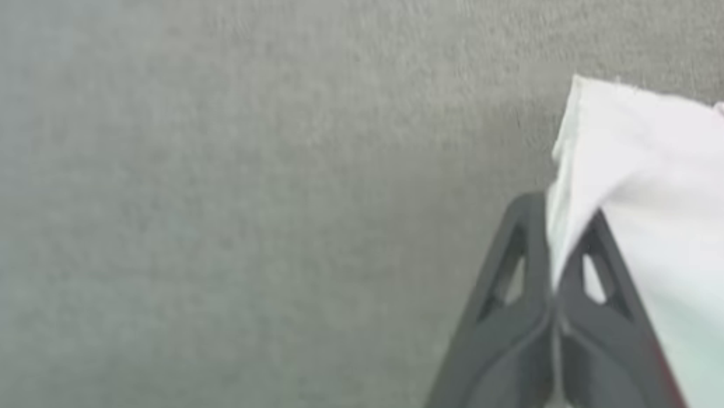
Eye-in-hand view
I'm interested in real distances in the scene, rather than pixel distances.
The direct distance between point (123, 361) and point (143, 175) works out to 0.059 metres.
The distance of point (374, 178) from point (95, 303) is about 0.090 metres.
From where the picture was taken, point (374, 178) is about 0.242 metres away.
Relative to the camera, point (510, 2) sits at a depth of 0.260 metres.
Measured point to point, point (510, 2) and point (186, 236) are 0.141 metres apart.
Point (30, 181) appears at a camera distance of 0.262 metres.
The camera sees point (143, 175) at a depth of 0.254 metres.
